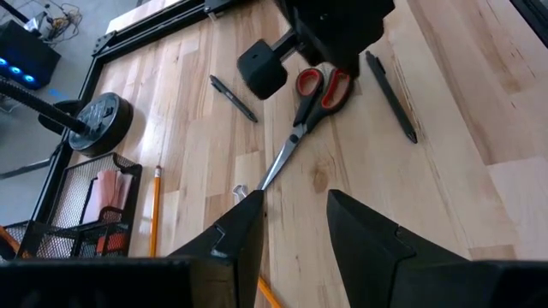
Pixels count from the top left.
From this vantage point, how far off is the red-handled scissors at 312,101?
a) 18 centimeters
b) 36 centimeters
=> b
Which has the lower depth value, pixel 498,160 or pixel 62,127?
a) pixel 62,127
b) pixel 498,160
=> b
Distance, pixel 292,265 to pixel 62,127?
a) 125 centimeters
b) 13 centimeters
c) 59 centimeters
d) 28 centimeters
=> c
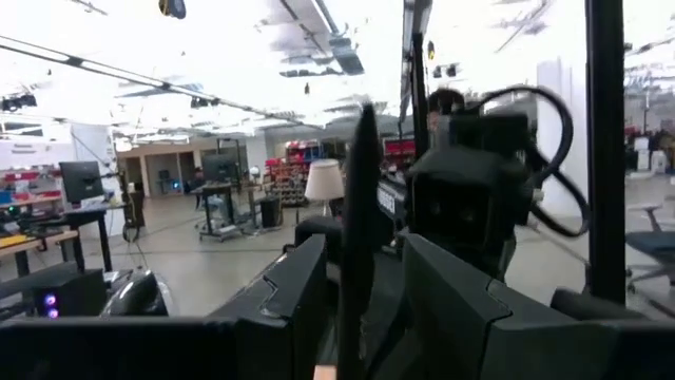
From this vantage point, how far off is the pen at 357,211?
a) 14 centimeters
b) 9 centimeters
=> b
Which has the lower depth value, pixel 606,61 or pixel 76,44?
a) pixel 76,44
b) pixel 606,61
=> b
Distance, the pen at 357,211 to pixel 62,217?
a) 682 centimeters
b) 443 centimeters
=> b
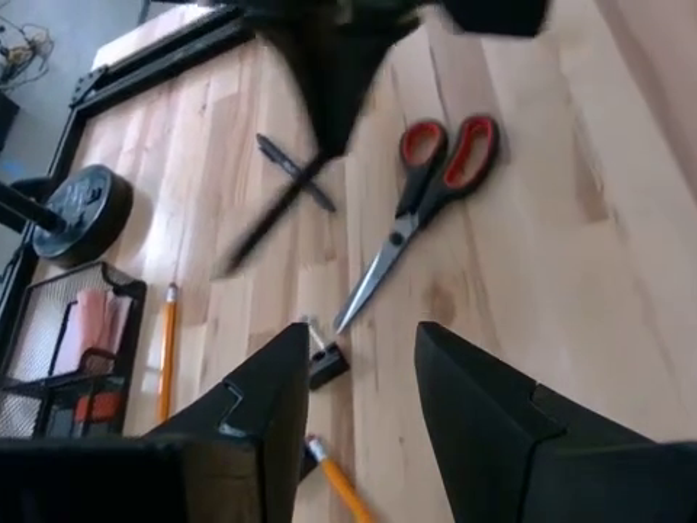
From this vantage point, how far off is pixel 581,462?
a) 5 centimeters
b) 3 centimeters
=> a
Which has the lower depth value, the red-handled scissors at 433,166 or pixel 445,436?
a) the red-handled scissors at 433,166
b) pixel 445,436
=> b
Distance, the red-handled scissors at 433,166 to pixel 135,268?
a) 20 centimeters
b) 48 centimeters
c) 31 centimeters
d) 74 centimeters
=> c
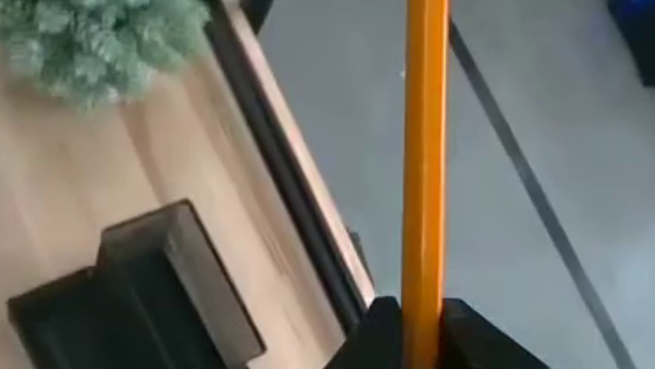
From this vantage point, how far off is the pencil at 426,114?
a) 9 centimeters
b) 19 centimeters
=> a
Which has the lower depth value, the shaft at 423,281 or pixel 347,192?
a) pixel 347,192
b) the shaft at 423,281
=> b
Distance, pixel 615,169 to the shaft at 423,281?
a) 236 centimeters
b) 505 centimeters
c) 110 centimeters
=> a
